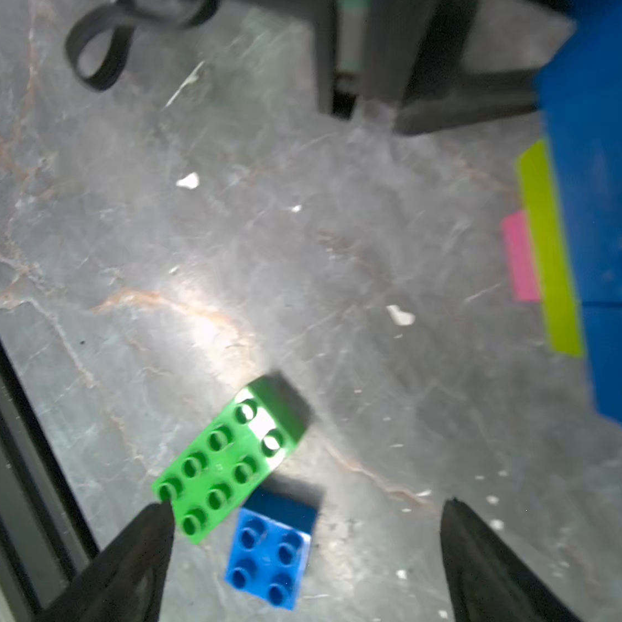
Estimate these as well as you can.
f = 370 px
Query: the blue brick @ (276, 521), width
Reply in plain English.
Result: A grasp on the blue brick @ (276, 521) requires a jaw opening of about 3.1 centimeters.
Query: I'm wondering how far the blue brick @ (276, 521) is from the green brick @ (250, 438). Reply in plain English.
Result: The distance separating the green brick @ (250, 438) and the blue brick @ (276, 521) is roughly 3.3 centimeters.
